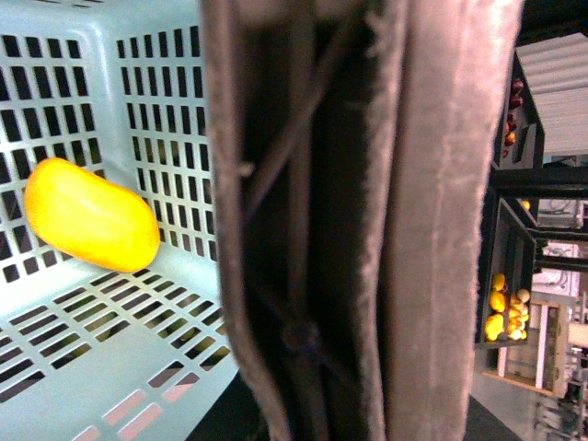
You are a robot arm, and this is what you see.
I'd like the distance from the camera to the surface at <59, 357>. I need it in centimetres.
23.7 centimetres.
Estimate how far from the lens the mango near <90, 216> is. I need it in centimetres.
25.1 centimetres.
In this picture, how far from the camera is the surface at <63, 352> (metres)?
0.230 metres.
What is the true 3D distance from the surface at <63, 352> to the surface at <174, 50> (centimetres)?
21.3 centimetres.
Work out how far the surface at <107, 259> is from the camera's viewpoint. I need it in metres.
0.272 metres.
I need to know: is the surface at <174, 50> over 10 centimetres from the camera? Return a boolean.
True
